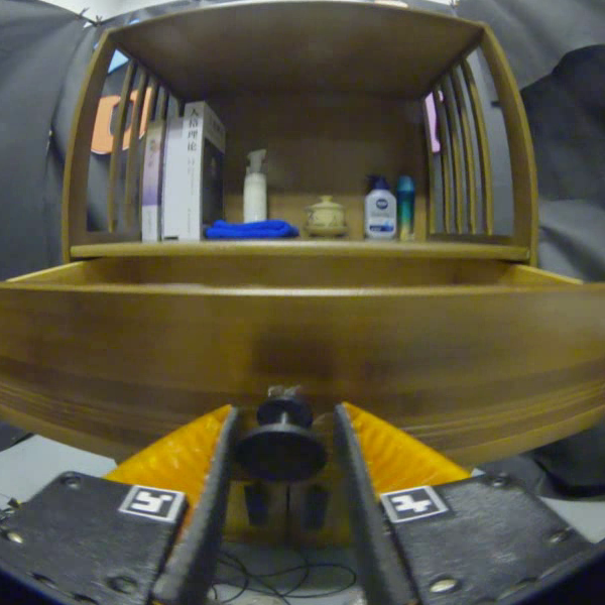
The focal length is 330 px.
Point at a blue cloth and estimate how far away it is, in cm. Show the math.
Location: (264, 229)
Opposite edges: (208, 229), (296, 229)
Size in pixels = 296 - 208 = 88 px
Physical size ~ 14.4 cm
Distance = focal length * physical size / size in pixels = 330 * 14.4 / 88 = 54.0 cm
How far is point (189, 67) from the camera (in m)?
0.437
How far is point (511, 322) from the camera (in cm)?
13.9
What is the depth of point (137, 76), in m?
0.403
